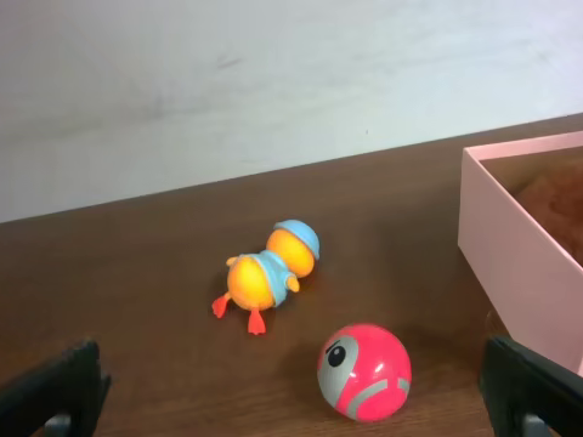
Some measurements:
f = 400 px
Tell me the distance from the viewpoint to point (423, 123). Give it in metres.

0.610 m

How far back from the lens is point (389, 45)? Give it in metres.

0.552 m

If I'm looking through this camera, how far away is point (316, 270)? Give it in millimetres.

397 mm

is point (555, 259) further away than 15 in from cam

nope

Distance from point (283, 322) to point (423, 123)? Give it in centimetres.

41.6 cm

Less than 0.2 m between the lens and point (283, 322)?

nope

